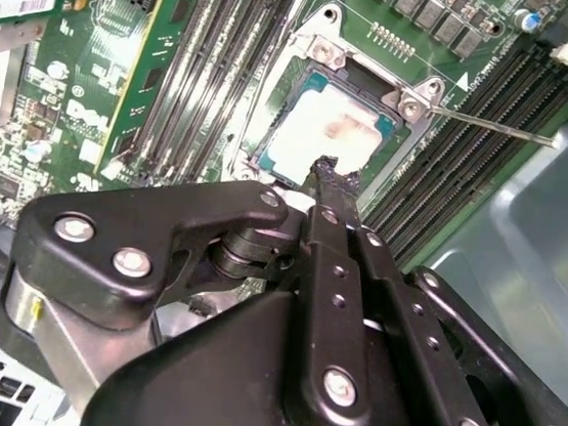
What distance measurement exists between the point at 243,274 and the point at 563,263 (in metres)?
0.13

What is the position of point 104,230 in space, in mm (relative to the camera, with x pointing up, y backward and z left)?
(-3, -74, 32)

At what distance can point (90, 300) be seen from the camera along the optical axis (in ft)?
0.22

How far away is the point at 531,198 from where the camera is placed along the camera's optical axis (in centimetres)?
18.9

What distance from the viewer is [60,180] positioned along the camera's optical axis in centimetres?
21.8

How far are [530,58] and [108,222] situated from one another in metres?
0.18

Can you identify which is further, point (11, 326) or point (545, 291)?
point (545, 291)

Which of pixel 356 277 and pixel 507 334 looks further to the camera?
pixel 507 334

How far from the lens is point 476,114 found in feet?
0.60

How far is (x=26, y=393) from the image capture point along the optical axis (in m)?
0.24

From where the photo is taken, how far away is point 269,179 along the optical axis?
207mm

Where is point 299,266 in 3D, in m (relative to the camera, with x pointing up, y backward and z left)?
(-0.013, -0.099, -0.004)

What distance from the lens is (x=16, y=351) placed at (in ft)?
0.26

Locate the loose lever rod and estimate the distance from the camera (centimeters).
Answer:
(490, 126), 14.0 centimeters

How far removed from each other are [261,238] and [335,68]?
3.97 inches

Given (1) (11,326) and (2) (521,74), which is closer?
(1) (11,326)

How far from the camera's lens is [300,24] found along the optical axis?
16.9 centimetres

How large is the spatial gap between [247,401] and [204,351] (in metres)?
0.01
